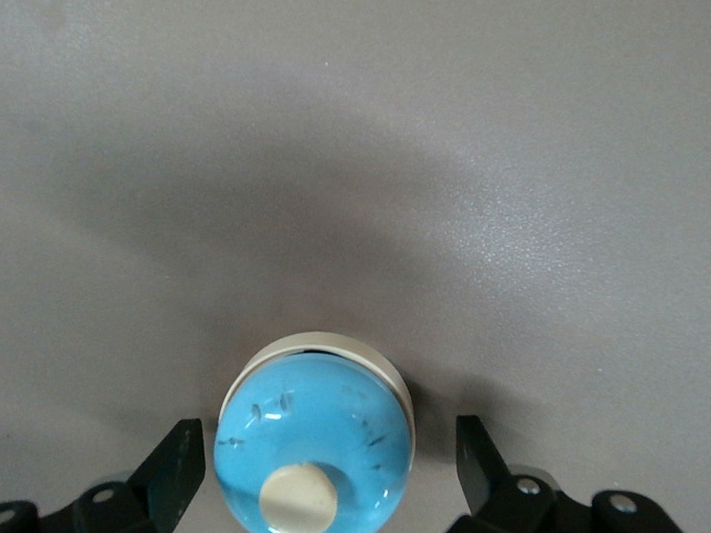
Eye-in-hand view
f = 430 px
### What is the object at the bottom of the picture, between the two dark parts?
It is a shiny blue dome-shaped object with a cream knob and a cream rim.

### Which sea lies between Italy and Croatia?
The Adriatic Sea lies between Italy and Croatia.

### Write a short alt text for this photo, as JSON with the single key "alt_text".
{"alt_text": "A shiny blue domed object with a cream knob between two black gripper fingers on a grey surface"}

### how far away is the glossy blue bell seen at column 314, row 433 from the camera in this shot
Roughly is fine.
0.11 m

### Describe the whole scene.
A glossy blue rounded object with a cream knob and rim sits on a plain grey surface near the bottom of the view. Black gripper fingers reach in on both sides of it. Soft shadows and a patch of glare fall across the otherwise empty surface.

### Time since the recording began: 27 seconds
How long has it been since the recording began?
It has been 27 seconds since the recording began.

